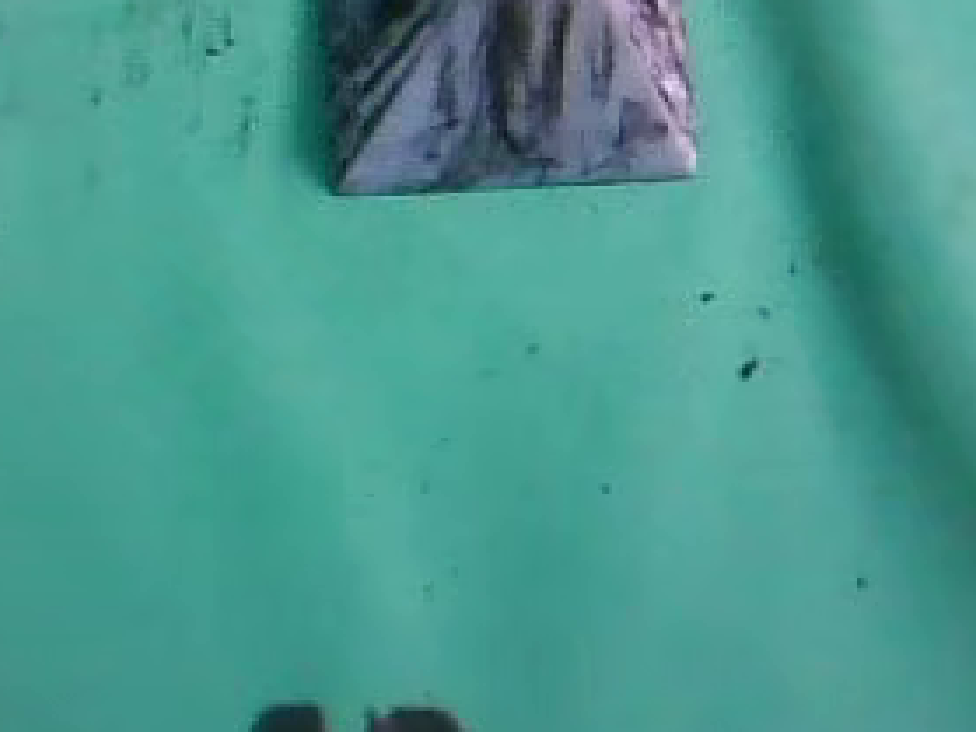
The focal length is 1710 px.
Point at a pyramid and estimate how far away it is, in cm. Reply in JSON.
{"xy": [505, 47], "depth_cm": 28.1}
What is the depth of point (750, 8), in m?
0.29
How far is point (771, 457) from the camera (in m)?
0.28
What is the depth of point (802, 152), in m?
0.29
